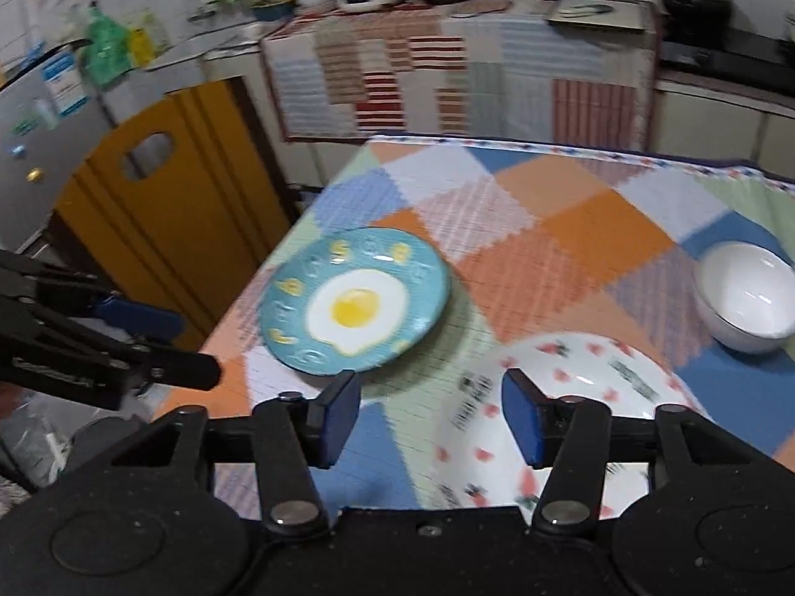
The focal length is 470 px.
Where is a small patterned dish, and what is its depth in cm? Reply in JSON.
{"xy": [359, 296], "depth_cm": 48.8}
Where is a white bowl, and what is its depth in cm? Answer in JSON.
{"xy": [751, 301], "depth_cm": 37.5}
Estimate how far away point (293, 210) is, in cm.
78.5
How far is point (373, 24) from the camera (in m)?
1.300
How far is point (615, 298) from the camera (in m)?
0.439
